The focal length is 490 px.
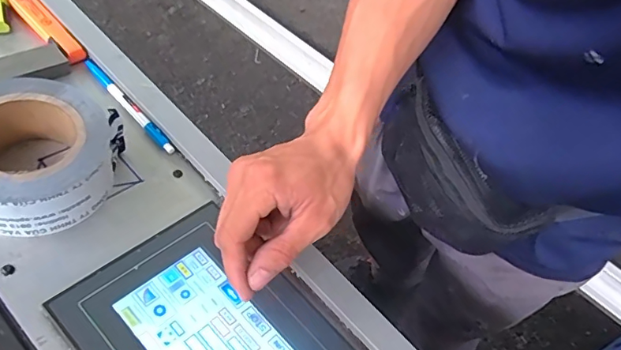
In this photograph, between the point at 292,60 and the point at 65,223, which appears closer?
the point at 65,223

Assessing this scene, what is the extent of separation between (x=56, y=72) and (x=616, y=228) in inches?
22.71

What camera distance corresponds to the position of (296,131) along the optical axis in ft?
5.322

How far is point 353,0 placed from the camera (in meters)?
0.408

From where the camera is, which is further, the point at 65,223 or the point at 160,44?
the point at 160,44

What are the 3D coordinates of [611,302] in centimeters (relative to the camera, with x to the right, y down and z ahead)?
(60.3, 25.6, 98.3)

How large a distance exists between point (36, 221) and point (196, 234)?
0.123 metres

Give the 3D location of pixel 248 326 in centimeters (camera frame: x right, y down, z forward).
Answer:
(-5.0, 12.1, 38.1)

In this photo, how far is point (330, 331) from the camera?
0.395m

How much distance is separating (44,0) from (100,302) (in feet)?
1.192

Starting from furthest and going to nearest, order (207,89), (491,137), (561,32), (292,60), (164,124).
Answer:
(207,89) > (292,60) > (164,124) > (491,137) > (561,32)

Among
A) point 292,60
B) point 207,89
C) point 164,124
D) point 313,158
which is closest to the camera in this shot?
point 313,158

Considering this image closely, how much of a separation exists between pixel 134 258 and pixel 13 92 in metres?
0.177

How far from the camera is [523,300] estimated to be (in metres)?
0.617

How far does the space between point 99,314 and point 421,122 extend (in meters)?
0.341

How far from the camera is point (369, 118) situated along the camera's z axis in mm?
386

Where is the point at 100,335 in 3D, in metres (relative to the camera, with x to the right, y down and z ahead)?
(-0.153, 0.117, 0.347)

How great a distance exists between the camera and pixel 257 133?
5.283 ft

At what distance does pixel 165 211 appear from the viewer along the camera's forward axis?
441 mm

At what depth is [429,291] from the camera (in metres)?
0.837

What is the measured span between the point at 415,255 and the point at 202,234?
0.805 metres

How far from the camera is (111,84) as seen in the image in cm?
49.8

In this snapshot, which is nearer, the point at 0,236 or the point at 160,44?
the point at 0,236
